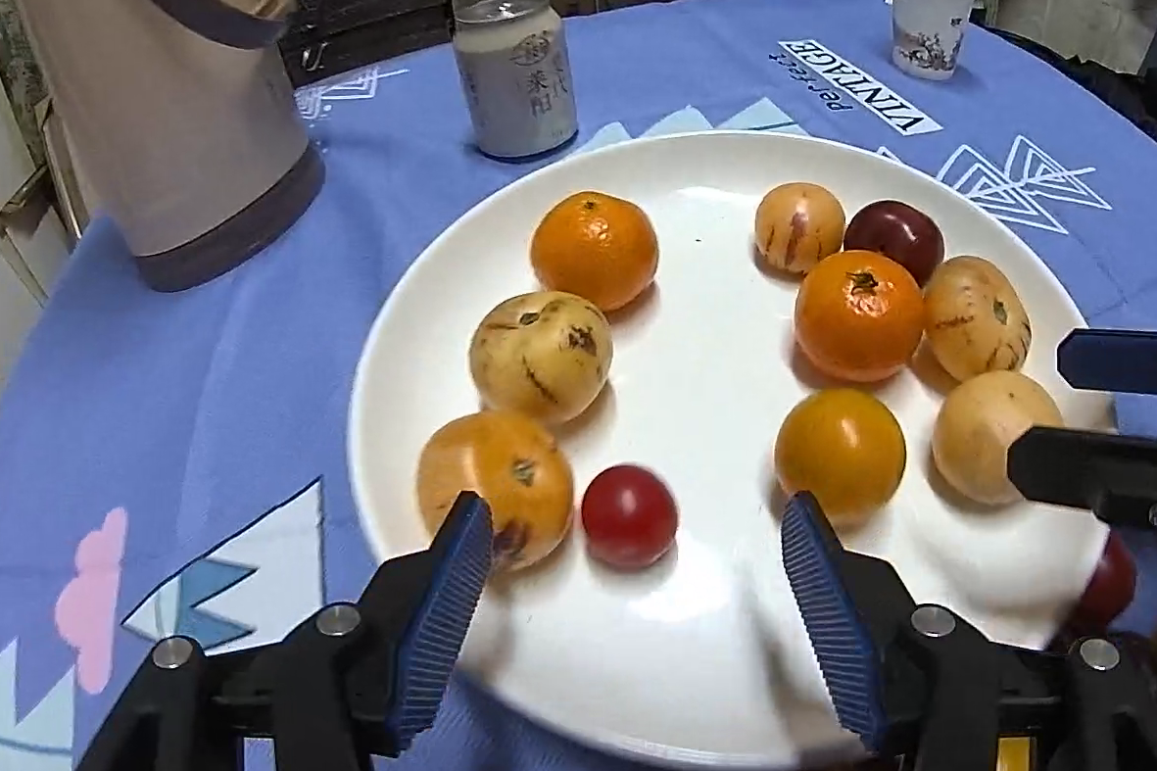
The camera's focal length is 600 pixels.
Q1. Looking at the small red tomato at (627, 506), how wide is it in mm? Roughly is fine. Leave out the unit.
A1. 25

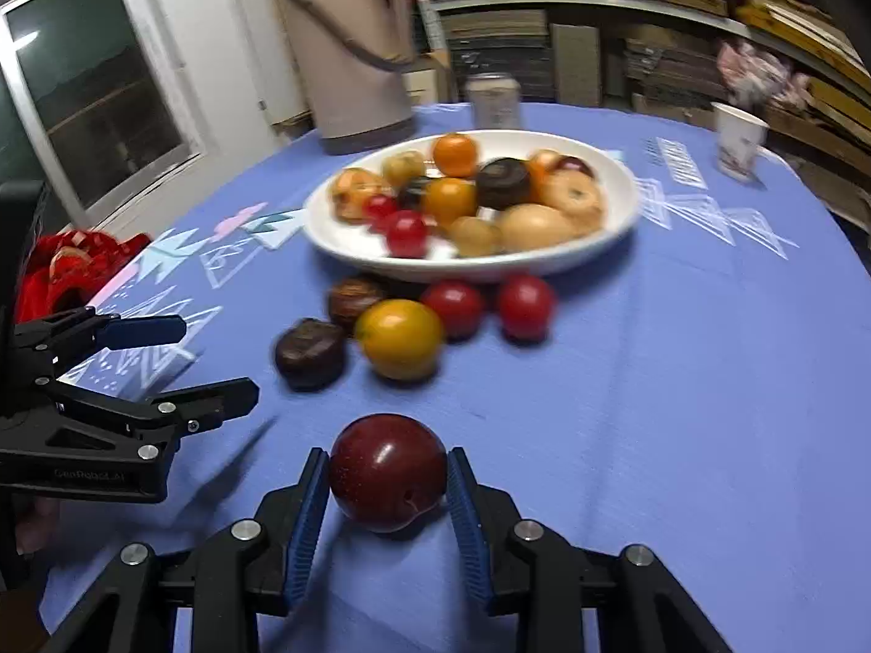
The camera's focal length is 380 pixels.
Q2. Looking at the yellow tomato at (399, 333), how wide is it in mm? Roughly is fine. Leave out the unit.
A2. 39

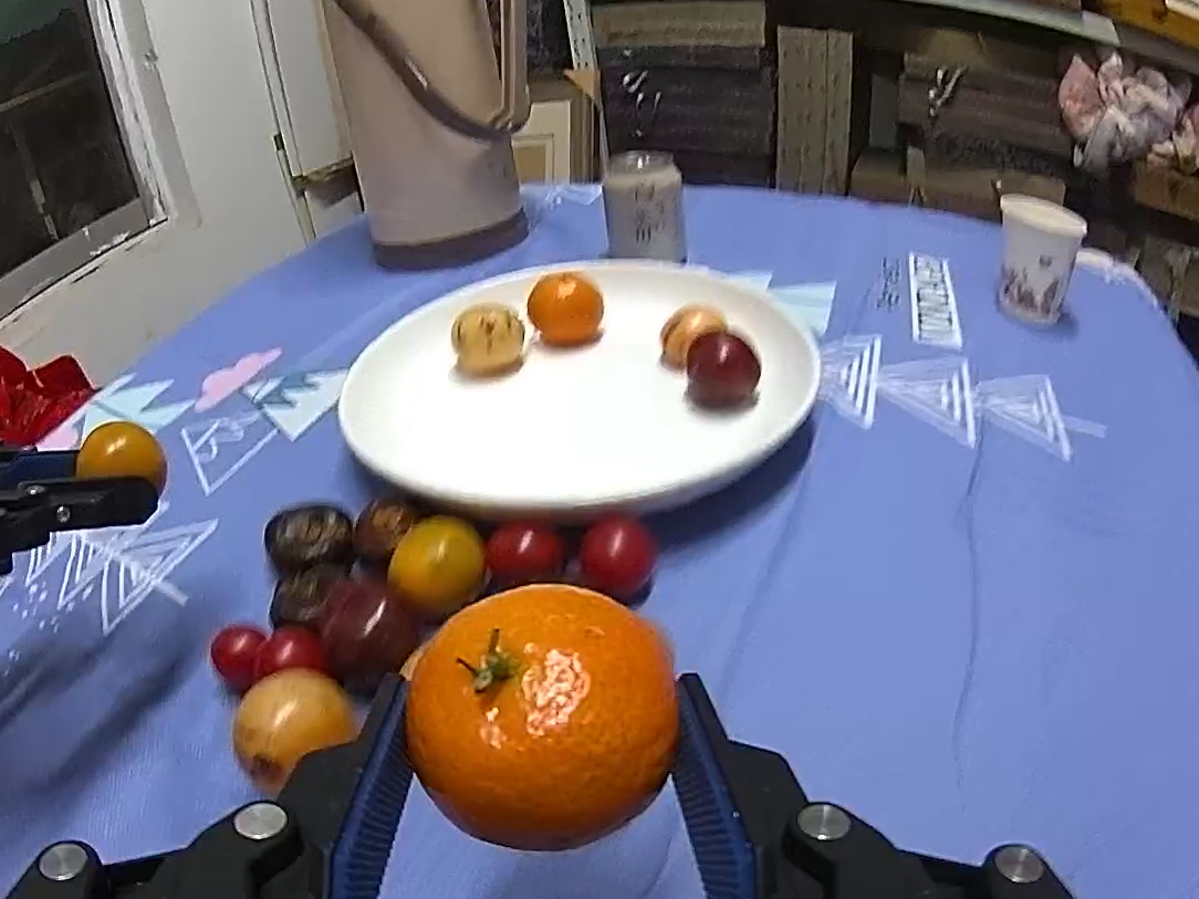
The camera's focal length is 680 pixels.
Q3. Looking at the tangerine at (540, 697), how wide is it in mm? Roughly is fine. Leave out the unit.
A3. 43

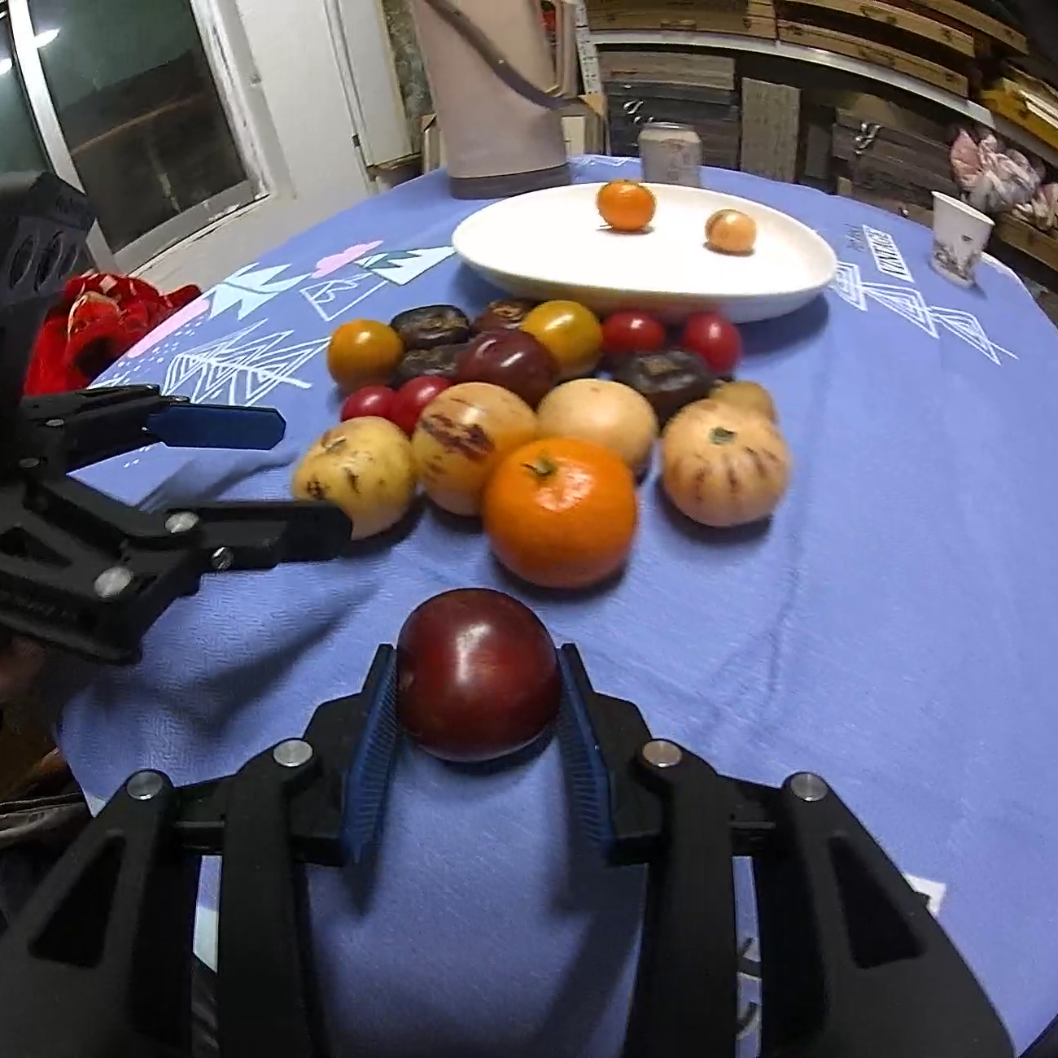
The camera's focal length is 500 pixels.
Q4. Looking at the bright orange at (561, 497), how wide is it in mm? Roughly is fine. Leave out the unit.
A4. 44

